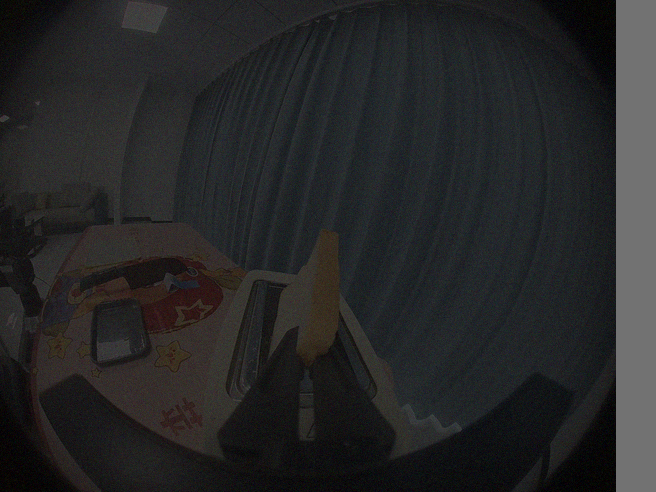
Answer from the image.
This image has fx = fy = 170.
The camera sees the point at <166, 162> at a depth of 2500 millimeters.
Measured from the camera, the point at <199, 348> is 223 millimeters away.
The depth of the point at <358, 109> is 714 millimeters.
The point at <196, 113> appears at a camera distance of 2195 millimeters.
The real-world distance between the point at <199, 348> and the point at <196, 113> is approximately 3776 millimeters.
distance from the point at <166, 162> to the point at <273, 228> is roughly 3354 millimeters
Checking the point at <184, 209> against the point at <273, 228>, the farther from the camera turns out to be the point at <184, 209>.
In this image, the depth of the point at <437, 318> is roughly 632 millimeters.
